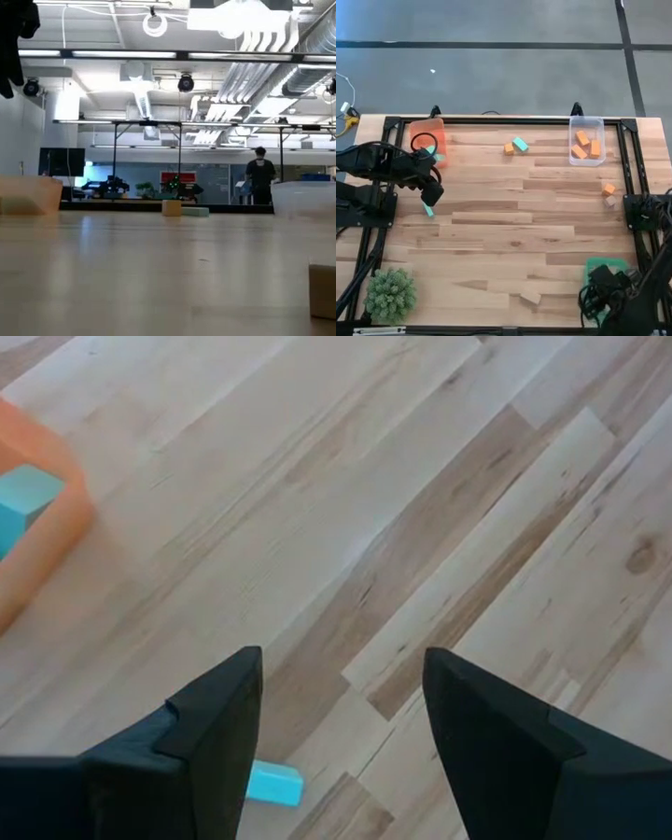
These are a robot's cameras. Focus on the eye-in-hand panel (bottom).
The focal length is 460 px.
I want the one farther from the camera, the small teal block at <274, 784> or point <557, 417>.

Probably point <557, 417>.

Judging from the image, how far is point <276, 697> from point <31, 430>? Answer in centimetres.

19.7 centimetres or so.

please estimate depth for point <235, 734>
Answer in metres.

Depth: 0.076 metres.

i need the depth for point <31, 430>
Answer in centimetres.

22.0 centimetres or so.

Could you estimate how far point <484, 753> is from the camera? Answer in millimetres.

It's about 80 millimetres away.

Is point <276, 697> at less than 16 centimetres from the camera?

No.

